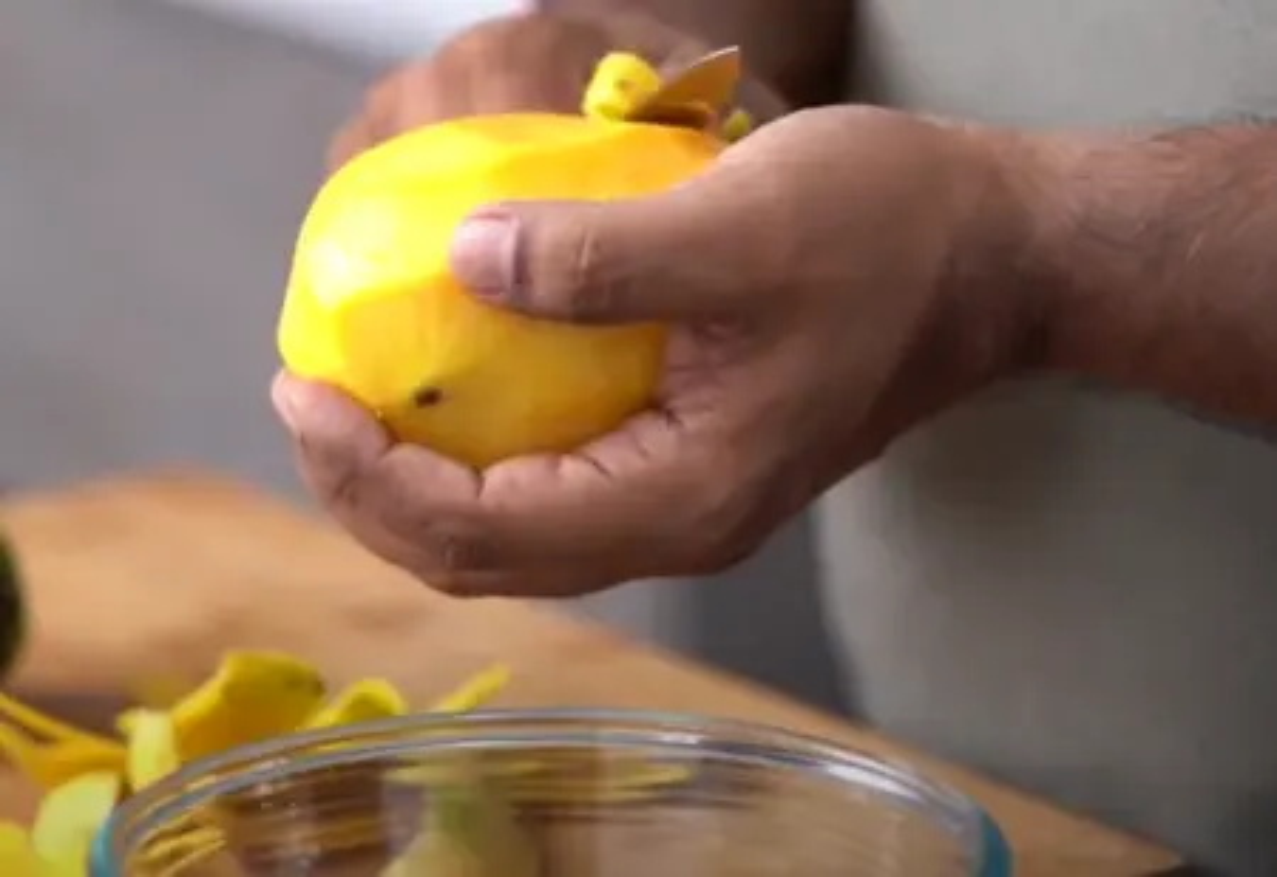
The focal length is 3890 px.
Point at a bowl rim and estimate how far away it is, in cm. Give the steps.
Pixel: (549, 733)
Edges: (123, 801), (991, 818)
Span in the image = sqrt((991 - 123)^2 + (818 - 801)^2) = 868 px
Actual span ≈ 19.3 cm
Depth = focal length * actual span / span in the image = 3890 * 19.3 / 868 = 86.5 cm
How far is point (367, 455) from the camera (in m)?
0.877
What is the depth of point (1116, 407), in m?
1.051
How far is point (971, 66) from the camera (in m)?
1.087
